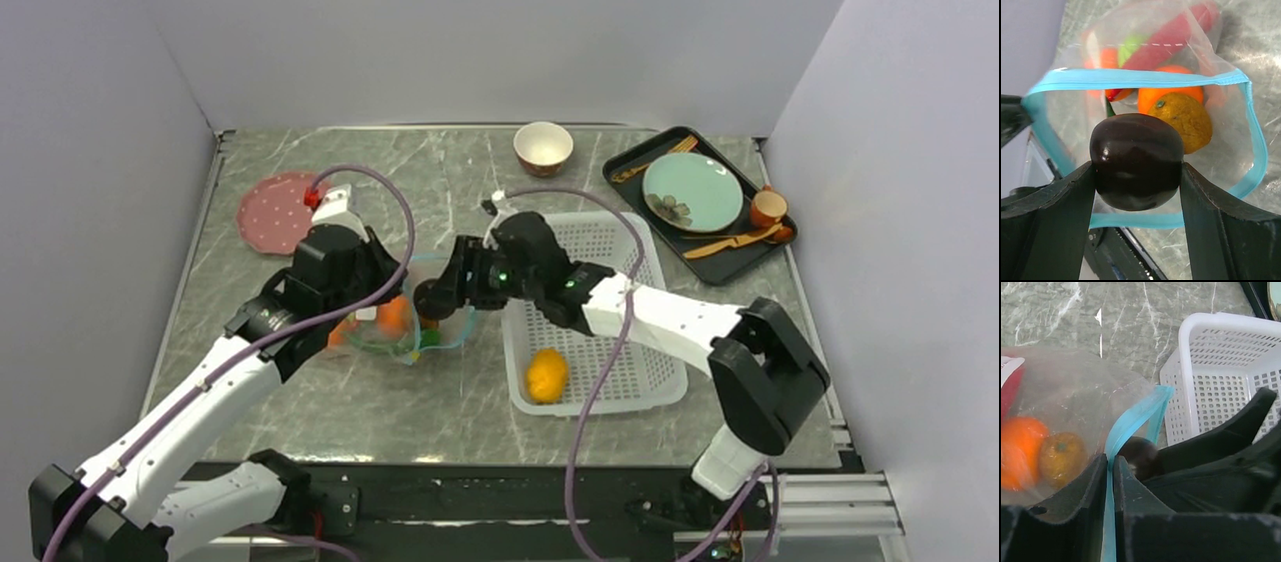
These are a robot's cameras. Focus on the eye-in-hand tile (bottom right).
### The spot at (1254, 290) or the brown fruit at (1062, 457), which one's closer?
The brown fruit at (1062, 457) sits closer.

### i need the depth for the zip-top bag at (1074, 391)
Looks like 348 mm.

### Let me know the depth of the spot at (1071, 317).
Depth: 360 mm.

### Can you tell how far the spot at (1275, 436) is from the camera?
Roughly 154 mm from the viewpoint.

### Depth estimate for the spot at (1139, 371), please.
404 mm.

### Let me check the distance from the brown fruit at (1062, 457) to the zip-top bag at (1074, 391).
Estimated: 128 mm.

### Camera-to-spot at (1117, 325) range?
Approximately 394 mm.

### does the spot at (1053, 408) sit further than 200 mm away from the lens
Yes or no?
Yes.

